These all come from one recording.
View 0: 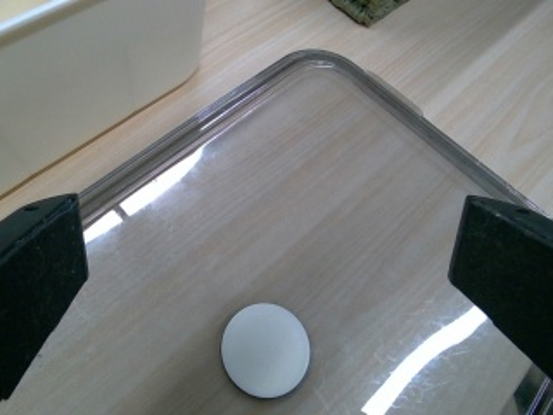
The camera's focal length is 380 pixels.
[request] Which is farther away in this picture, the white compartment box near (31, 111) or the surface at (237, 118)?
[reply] the surface at (237, 118)
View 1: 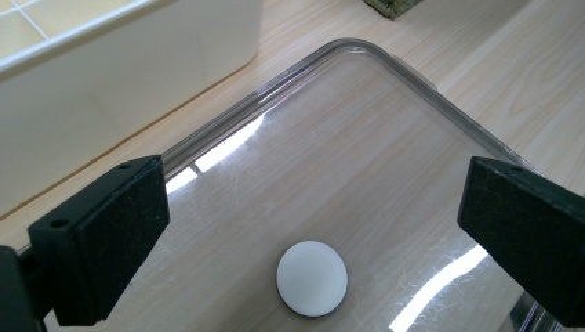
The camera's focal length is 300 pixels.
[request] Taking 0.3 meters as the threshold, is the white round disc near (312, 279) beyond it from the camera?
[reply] nope
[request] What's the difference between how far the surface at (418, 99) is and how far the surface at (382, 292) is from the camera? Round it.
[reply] 0.06 meters
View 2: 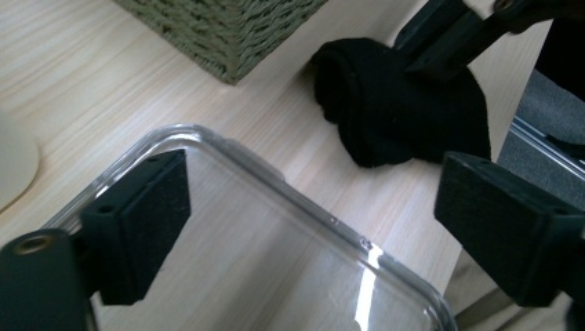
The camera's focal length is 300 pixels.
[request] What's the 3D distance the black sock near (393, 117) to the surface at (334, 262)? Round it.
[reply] 0.09 meters
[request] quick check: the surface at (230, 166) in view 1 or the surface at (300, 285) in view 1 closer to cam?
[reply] the surface at (300, 285) in view 1
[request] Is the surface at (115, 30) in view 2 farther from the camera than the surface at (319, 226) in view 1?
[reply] yep
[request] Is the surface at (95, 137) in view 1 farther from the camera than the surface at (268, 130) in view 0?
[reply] nope
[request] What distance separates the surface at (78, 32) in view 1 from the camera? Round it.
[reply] 0.11 meters
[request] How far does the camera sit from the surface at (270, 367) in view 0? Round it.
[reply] 0.14 meters
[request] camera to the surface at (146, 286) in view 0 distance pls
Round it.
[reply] 0.15 meters
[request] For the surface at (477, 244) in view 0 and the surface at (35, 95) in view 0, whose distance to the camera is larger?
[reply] the surface at (35, 95) in view 0
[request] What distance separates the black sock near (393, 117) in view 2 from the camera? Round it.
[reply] 0.18 meters
